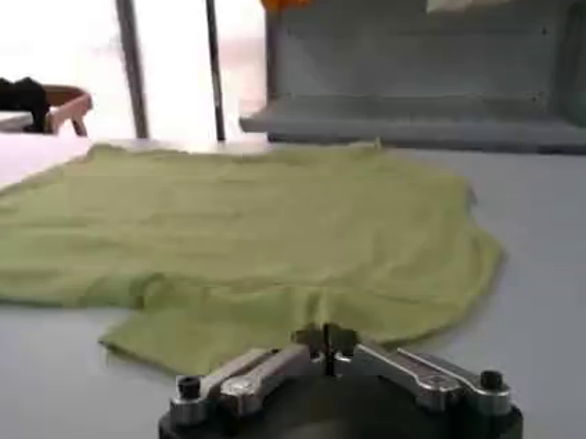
What distance is the spot at x=312, y=310 from the camera at?
A: 28.7 cm B: 14.2 cm
Answer: A
What distance is the spot at x=442, y=209 from the camera at?
A: 43.9 cm B: 202.2 cm C: 94.2 cm
Answer: A
What distance is the spot at x=347, y=64 from the camera at?
A: 672.1 cm B: 319.0 cm C: 151.5 cm
Answer: C
What distance is the spot at x=193, y=233 from the camera at?
A: 85.7 cm B: 27.9 cm C: 58.9 cm D: 40.5 cm
Answer: D
What distance is the spot at x=500, y=10 from the camera at?
A: 41.8 cm B: 23.3 cm C: 74.7 cm D: 133.7 cm
Answer: D
